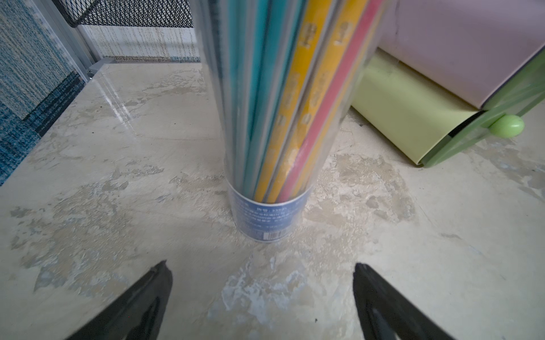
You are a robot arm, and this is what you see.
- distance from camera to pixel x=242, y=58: 6 cm
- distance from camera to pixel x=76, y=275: 15 cm
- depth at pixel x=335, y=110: 8 cm
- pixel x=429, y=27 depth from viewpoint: 16 cm
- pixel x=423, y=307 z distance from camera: 14 cm
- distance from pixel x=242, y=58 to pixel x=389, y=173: 22 cm
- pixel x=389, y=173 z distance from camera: 22 cm
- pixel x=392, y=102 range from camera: 21 cm
